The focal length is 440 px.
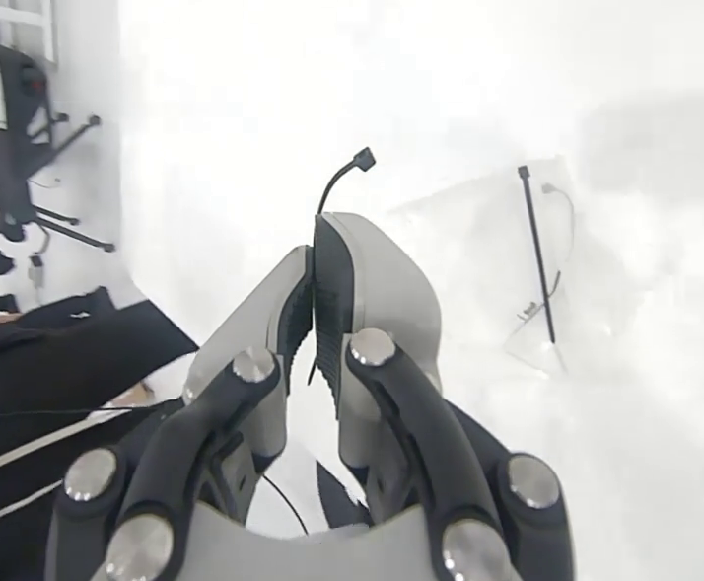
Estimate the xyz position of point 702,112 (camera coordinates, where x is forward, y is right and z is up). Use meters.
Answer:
(0.171, 0.130, 0.068)

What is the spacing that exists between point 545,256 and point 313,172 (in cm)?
16.1

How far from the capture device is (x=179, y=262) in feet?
1.477

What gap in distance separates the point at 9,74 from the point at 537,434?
283.0 centimetres

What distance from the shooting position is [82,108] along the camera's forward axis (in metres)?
2.030

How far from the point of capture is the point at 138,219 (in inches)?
19.25

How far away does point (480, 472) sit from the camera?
0.074 metres

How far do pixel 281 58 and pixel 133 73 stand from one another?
0.238 meters

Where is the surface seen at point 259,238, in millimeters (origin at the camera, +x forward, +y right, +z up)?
(358, -78, 45)

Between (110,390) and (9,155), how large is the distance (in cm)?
196.5

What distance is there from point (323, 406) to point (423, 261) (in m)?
0.156

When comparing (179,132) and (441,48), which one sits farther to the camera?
(179,132)

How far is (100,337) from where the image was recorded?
0.693 meters

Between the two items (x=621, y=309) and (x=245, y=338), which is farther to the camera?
(x=621, y=309)

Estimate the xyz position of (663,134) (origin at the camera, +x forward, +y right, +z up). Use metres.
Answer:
(0.180, 0.121, 0.063)

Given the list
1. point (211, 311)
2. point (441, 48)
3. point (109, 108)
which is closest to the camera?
point (441, 48)

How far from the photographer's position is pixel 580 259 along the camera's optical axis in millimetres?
212

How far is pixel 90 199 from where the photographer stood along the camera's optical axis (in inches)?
88.10

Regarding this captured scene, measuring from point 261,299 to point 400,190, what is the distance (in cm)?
17.9

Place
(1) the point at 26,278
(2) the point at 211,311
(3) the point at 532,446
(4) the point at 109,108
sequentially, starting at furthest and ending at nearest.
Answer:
1. (1) the point at 26,278
2. (4) the point at 109,108
3. (2) the point at 211,311
4. (3) the point at 532,446

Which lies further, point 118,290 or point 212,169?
point 118,290

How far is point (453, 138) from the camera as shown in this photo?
0.763 feet

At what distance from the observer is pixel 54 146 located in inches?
88.04
